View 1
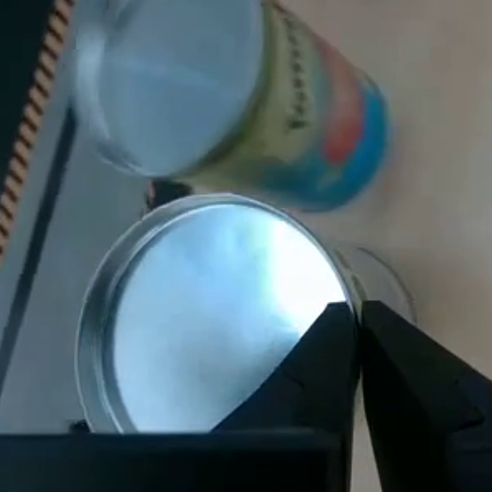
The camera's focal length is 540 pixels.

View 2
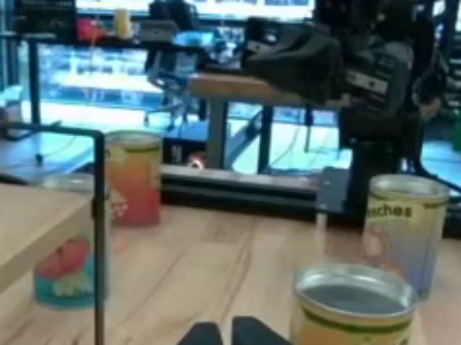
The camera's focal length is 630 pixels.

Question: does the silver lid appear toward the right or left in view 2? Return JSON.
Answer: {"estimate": "right"}

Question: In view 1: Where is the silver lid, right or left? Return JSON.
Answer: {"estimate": "left"}

